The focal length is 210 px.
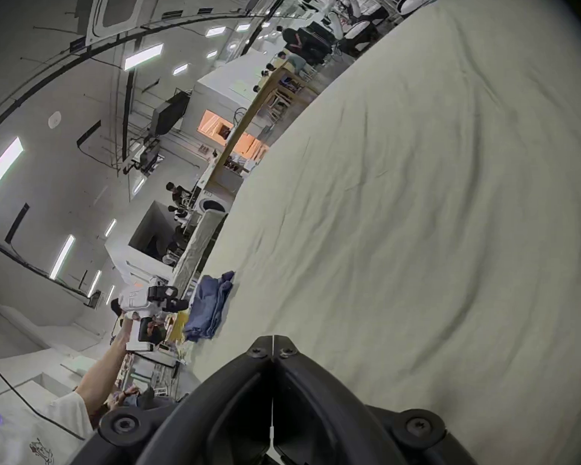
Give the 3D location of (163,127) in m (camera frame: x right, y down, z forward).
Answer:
(-4.087, -3.537, 5.692)

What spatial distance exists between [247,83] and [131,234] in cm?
670.8

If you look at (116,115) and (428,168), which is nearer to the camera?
(428,168)

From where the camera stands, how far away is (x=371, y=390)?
0.413 ft

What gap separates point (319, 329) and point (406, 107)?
331 mm

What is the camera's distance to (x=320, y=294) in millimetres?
238

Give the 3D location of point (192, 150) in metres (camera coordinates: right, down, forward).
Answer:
(-3.618, -3.178, 7.178)

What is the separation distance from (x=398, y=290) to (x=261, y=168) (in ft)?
3.40

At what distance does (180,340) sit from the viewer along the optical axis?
0.75m

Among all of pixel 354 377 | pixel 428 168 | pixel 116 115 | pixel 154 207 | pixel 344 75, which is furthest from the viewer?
pixel 154 207

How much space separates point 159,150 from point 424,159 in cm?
902.8

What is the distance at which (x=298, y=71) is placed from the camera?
5113 mm

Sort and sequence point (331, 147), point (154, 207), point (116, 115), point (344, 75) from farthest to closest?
point (154, 207), point (116, 115), point (344, 75), point (331, 147)

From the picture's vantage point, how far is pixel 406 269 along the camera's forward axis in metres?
0.16

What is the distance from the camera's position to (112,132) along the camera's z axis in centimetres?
424.1

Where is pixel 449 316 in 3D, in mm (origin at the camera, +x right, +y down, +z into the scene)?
(110, 54, 113)

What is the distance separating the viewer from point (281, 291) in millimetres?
313

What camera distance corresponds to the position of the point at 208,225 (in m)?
2.11

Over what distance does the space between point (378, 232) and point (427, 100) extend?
8.33 inches

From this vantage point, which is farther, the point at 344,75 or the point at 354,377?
the point at 344,75

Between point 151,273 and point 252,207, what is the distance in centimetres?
682.9

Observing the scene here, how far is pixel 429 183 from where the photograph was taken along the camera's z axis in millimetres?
180

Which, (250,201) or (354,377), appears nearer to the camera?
(354,377)
